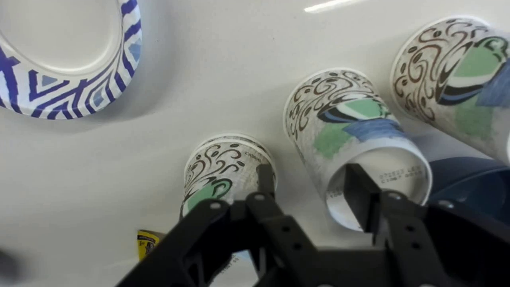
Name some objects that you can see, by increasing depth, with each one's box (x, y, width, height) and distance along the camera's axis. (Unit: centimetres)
1. patterned paper cup: [284, 68, 148, 162]; 17.7 cm
2. patterned paper cup: [390, 16, 120, 148]; 18.5 cm
3. patterned paper cup: [180, 134, 97, 153]; 23.0 cm
4. blue patterned paper plate: [0, 0, 142, 120]; 23.6 cm
5. dark blue bowl: [429, 157, 81, 68]; 30.2 cm
6. yellow packet: [137, 230, 28, 31]; 33.0 cm

